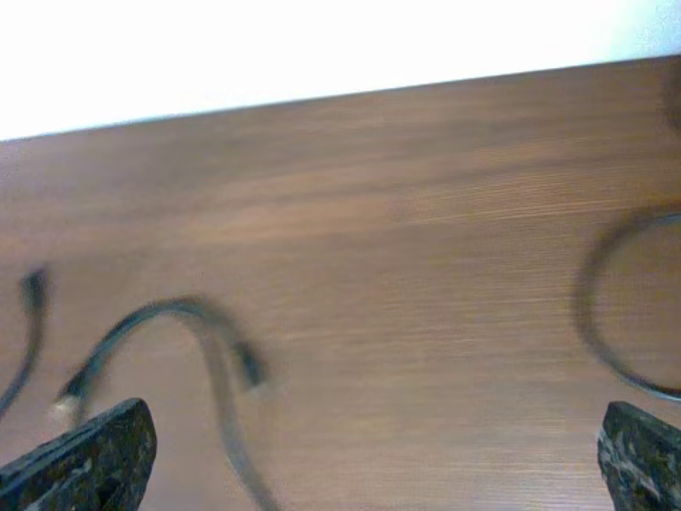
> The spot at pixel (234,234) is how far from the camera?
457 mm
> If you stretched a string from the spot at pixel (158,66) straight to the spot at pixel (148,331), how long would it be?
246 mm
> Would the spot at pixel (26,91) be farther from the viewpoint than the spot at pixel (196,473)? Answer yes or no.
Yes
> Depth to the spot at pixel (522,80), please.
432 mm
> Compute the norm of the vector from the spot at pixel (522,80) to the spot at pixel (26,91).
486 mm
> How far would I have to move to get from the spot at pixel (234,234) to the spot at pixel (196,473) in a straight line?
214 mm
> How far does the spot at pixel (158,66) lie from the point of view of this shot?
434 mm
